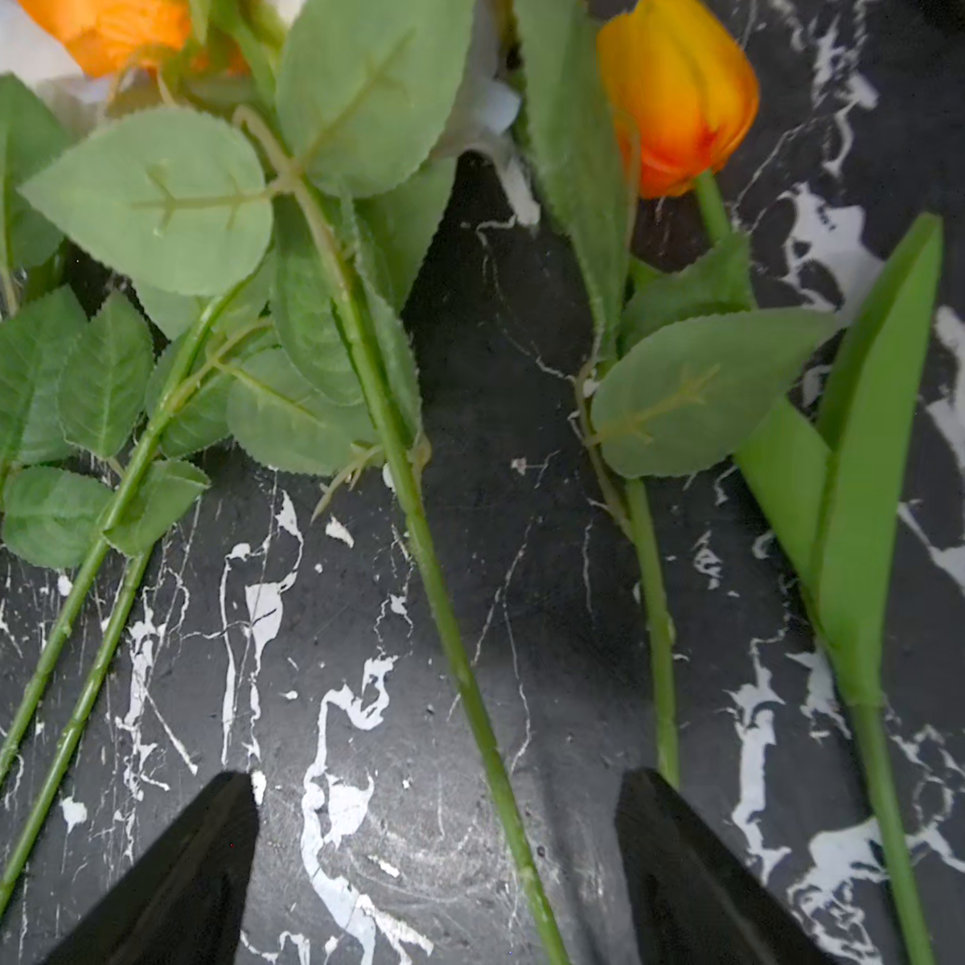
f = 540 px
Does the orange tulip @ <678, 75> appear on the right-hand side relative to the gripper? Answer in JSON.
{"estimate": true}
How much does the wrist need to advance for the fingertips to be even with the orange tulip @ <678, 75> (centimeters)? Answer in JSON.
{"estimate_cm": 8.9}
